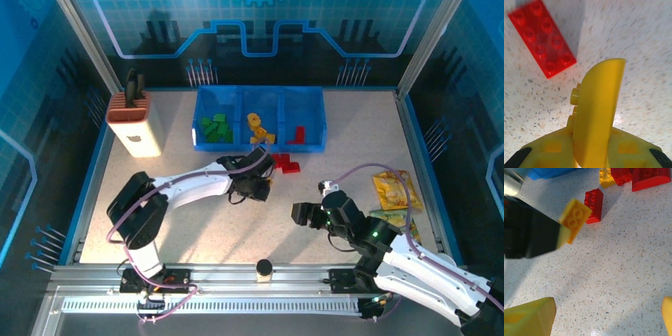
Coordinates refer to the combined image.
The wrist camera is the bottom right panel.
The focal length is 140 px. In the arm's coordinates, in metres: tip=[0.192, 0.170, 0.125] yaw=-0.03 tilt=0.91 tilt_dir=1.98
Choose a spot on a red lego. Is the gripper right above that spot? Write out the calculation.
Red lego: at (593, 204)
Where the gripper would land: (648, 302)
Error right in the image ≈ -0.075 m
Error up in the image ≈ 0.172 m
Image right, in the arm's axes = (cos(yaw), sin(yaw)) = (cos(-0.03), sin(-0.03)) = (1.000, -0.030)
Image up, in the arm's axes = (-sin(yaw), cos(yaw)) = (0.030, 1.000)
Move = error right × image right + error up × image up = -0.075 × (1.000, -0.030) + 0.172 × (0.030, 1.000) = (-0.070, 0.174) m
New position = tip + move = (0.192, 0.170) + (-0.070, 0.174) = (0.122, 0.344) m
Distance to move = √((-0.070)² + 0.174²) = 0.188 m
Lined up (within 0.02 m)? 0.188 ≥ 0.02, so no
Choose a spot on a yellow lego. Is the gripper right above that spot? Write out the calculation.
Yellow lego: at (574, 217)
Where the gripper would land: (648, 302)
Error right in the image ≈ -0.076 m
Error up in the image ≈ 0.119 m
Image right, in the arm's axes = (cos(yaw), sin(yaw)) = (cos(-0.03), sin(-0.03)) = (1.000, -0.030)
Image up, in the arm's axes = (-sin(yaw), cos(yaw)) = (0.030, 1.000)
Move = error right × image right + error up × image up = -0.076 × (1.000, -0.030) + 0.119 × (0.030, 1.000) = (-0.072, 0.121) m
New position = tip + move = (0.192, 0.170) + (-0.072, 0.121) = (0.120, 0.291) m
Distance to move = √((-0.072)² + 0.121²) = 0.141 m
Lined up (within 0.02 m)? 0.141 ≥ 0.02, so no
